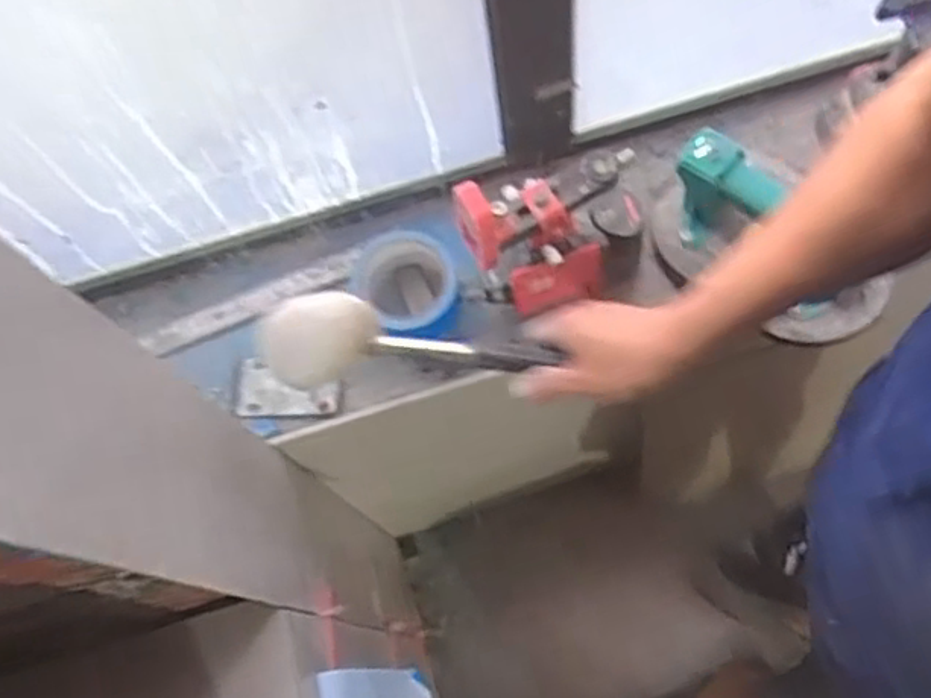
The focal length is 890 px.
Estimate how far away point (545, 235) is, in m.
0.737
